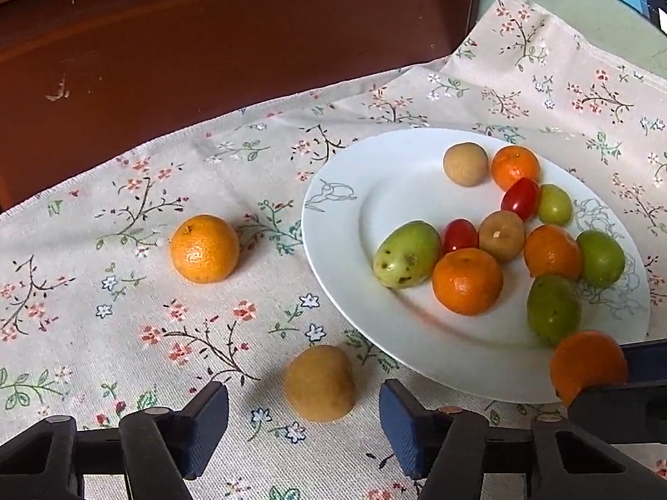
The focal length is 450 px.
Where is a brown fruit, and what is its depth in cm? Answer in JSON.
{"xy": [503, 230], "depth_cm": 21.4}
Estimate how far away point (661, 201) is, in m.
0.284
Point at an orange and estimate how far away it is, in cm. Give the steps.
Location: (465, 280)
Endpoints: (457, 250), (478, 314)
Size in the image = √((478 − 457)² + (314 − 250)²) = 67 px
True size ≈ 3.0 cm
Depth = focal length × true size / size in the image = 450 × 3.0 / 67 = 20.1 cm
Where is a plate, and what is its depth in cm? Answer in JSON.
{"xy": [388, 181], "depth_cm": 26.7}
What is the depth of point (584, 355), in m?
0.126
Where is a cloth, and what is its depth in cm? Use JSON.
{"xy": [61, 307], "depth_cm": 20.8}
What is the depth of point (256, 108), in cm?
31.2
